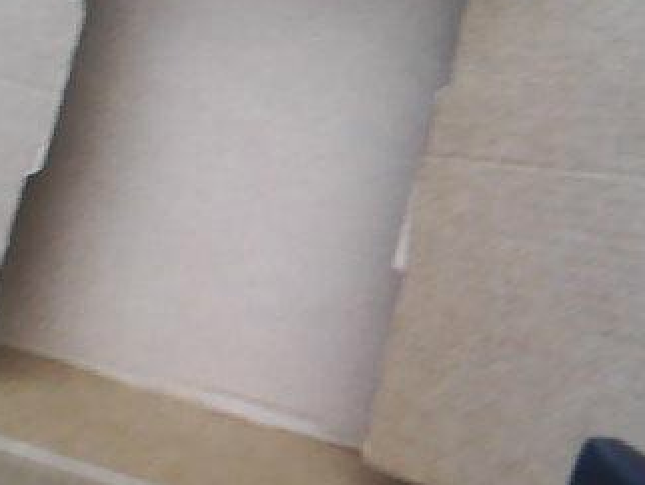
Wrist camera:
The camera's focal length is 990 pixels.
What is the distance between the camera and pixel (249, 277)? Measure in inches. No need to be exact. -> approx. 14 inches
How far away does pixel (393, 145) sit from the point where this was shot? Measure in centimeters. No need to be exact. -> approx. 35 centimeters
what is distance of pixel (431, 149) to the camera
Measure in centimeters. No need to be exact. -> approx. 30 centimeters
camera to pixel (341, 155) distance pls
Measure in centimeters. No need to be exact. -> approx. 35 centimeters
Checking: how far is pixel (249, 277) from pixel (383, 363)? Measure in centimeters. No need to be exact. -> approx. 7 centimeters
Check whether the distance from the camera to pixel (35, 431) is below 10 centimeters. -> no
